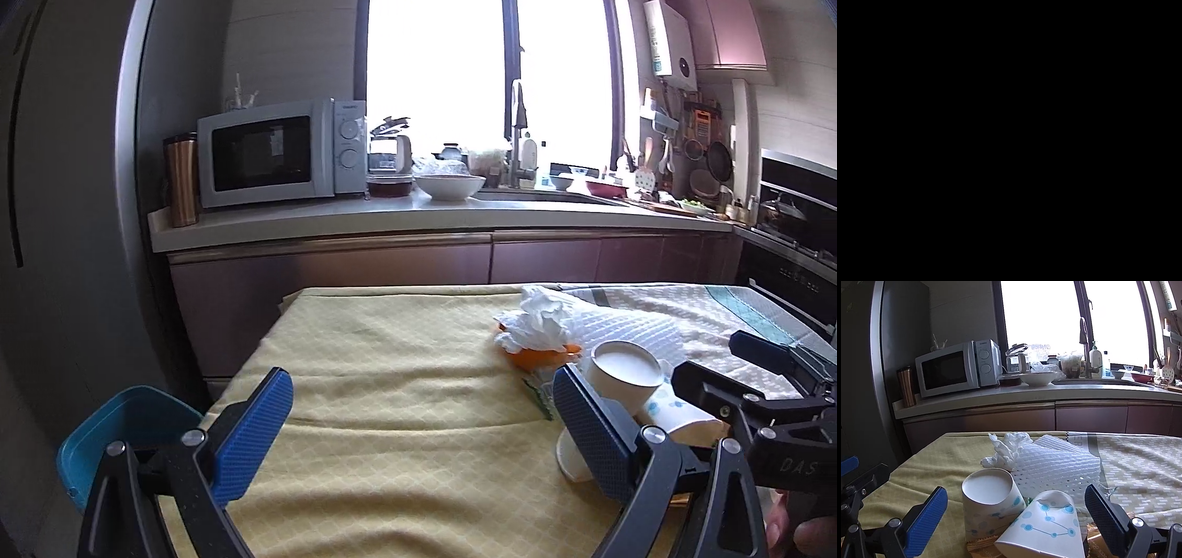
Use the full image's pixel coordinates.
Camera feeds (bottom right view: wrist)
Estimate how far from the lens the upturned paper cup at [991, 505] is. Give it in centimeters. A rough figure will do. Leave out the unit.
13
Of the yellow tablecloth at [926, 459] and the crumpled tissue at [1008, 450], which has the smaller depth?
crumpled tissue
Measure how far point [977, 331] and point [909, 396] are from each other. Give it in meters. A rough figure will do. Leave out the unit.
0.69
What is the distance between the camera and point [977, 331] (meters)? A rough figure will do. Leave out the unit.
1.11
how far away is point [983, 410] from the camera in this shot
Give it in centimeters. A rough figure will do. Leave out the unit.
68
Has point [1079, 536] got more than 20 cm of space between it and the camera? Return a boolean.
false
